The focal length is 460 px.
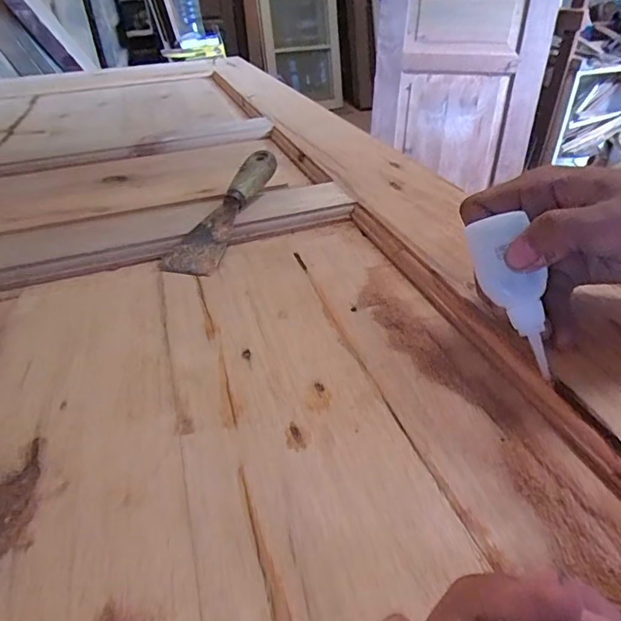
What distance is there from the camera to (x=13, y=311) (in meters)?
0.332

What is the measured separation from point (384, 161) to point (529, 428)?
36.3 centimetres

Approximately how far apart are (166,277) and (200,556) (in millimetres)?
223

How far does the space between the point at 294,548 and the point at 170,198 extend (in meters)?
0.398

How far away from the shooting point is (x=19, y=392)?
26.3 cm

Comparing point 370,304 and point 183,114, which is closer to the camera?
point 370,304

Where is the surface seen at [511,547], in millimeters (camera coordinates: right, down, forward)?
(76, 90, 175)

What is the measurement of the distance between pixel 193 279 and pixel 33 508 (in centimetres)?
18.9

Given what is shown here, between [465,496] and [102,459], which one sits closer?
[465,496]

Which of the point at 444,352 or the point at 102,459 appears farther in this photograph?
the point at 444,352

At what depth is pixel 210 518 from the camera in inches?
7.65

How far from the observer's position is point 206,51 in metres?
1.483

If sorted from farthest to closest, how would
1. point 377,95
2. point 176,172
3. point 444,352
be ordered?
point 377,95 → point 176,172 → point 444,352

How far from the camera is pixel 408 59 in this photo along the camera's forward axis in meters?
1.751

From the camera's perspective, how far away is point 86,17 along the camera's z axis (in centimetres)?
162.7

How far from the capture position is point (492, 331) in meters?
0.267

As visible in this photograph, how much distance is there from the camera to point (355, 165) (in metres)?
0.512

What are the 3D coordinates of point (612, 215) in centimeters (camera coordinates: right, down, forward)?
(14.0, -4.4, 21.3)

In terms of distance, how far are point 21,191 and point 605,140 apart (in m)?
2.336

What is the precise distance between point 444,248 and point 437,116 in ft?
5.585

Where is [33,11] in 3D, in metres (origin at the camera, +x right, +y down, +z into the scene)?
(-0.815, -0.882, 1.360)

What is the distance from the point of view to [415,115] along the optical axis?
1.835 meters

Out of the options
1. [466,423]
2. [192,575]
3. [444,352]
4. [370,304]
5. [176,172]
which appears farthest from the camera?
[176,172]
